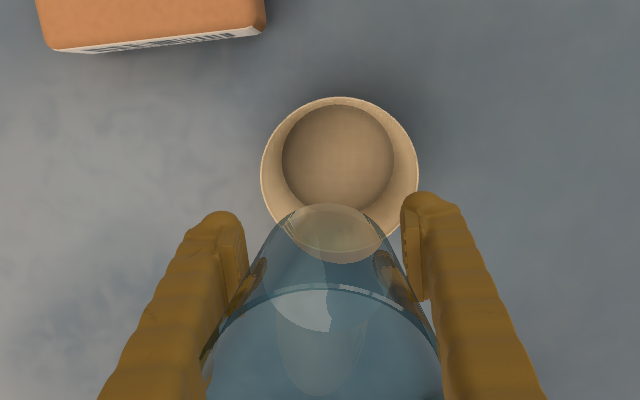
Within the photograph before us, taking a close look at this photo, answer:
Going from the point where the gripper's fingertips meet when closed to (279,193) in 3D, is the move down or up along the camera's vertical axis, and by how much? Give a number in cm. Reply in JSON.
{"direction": "up", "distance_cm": 2.6}

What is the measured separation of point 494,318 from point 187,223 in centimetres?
28.9

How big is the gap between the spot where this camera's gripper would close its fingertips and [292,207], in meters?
0.12

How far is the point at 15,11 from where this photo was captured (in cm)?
33.7

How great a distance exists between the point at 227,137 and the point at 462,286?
0.819 feet

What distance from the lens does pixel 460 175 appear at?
1.181 feet

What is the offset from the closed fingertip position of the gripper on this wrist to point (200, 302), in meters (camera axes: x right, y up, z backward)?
(-0.040, -0.012, 0.075)

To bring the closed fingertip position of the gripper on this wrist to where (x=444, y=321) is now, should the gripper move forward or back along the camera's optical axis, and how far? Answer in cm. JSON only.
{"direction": "back", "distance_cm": 10.4}

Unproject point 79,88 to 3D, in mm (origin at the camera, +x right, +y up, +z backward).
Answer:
(-172, 80, -349)

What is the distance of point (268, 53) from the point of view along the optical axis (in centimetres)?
34.0

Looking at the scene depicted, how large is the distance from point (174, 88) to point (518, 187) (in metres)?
0.26

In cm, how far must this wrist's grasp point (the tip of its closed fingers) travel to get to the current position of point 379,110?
10.6

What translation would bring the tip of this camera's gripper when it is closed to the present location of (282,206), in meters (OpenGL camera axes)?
(-0.027, 0.017, -0.098)

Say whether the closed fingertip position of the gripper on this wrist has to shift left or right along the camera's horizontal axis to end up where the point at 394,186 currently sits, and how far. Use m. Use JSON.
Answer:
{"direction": "right", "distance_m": 0.051}

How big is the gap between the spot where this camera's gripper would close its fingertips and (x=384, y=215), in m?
0.11

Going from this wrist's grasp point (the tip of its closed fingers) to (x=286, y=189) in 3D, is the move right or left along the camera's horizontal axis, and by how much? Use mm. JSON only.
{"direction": "left", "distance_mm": 26}

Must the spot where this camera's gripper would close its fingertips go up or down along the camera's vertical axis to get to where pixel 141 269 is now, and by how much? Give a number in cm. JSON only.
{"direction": "down", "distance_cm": 3.3}

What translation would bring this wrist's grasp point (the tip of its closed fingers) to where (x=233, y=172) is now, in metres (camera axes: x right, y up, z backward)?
(-0.066, 0.042, -0.130)

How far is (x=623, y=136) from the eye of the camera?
0.35 meters

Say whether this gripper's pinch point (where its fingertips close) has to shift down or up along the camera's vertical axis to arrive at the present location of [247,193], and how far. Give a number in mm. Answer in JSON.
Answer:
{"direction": "up", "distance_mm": 26}
